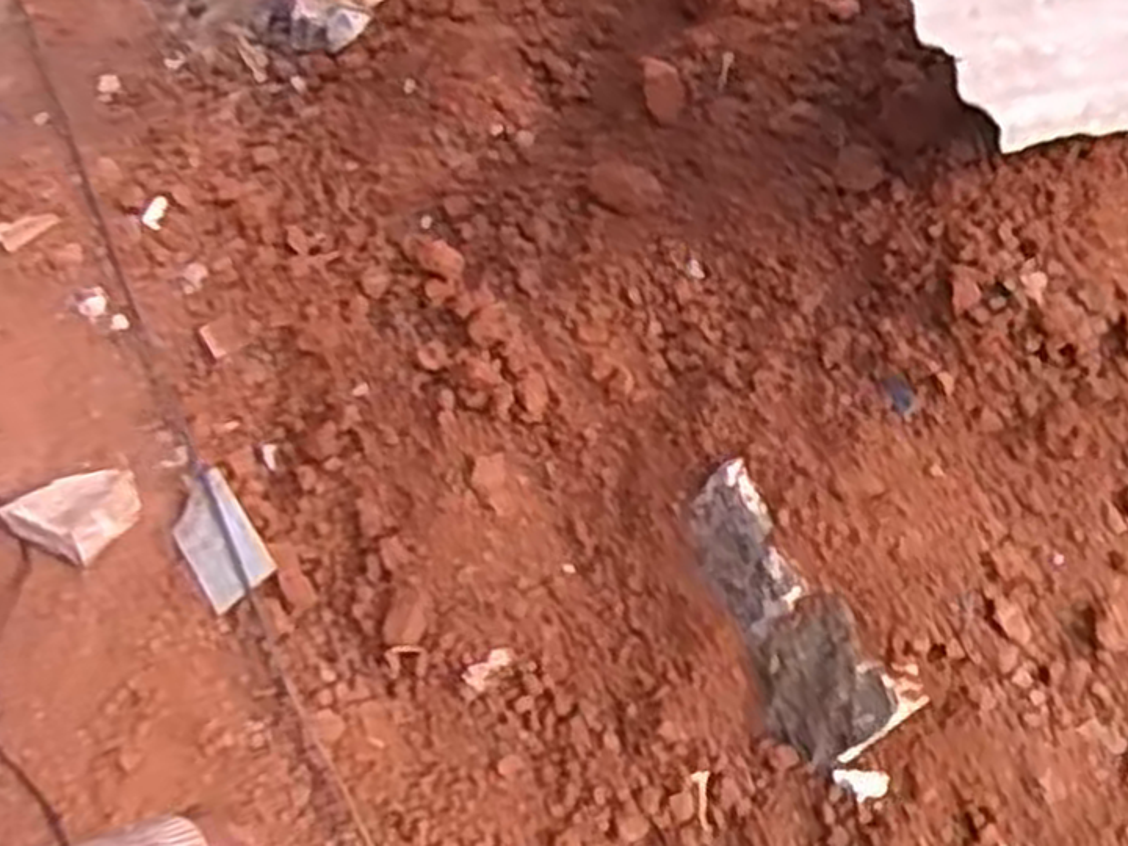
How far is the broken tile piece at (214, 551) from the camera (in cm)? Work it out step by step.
Edge pixels: (188, 482), (253, 589)
Real size ≈ 17.6 cm
Size in pixels = √((253 − 188)² + (589 − 482)²) = 125 px
Focal length ≈ 1200 px
Depth = focal length × real size / size in pixels = 1200 × 17.6 / 125 = 169.0 cm
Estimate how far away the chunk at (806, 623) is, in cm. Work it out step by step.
Edge pixels: (691, 500), (876, 742)
Real size ≈ 37.5 cm
Size in pixels = √((876 − 691)² + (742 − 500)²) = 305 px
Depth = focal length × real size / size in pixels = 1200 × 37.5 / 305 = 147.5 cm
